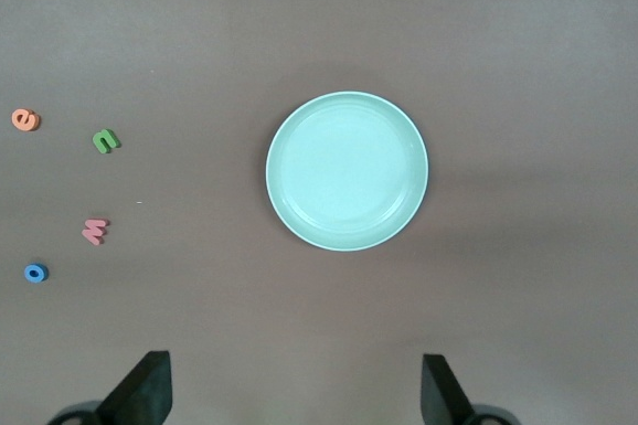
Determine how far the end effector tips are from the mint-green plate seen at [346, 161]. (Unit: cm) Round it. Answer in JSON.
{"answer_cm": 39}
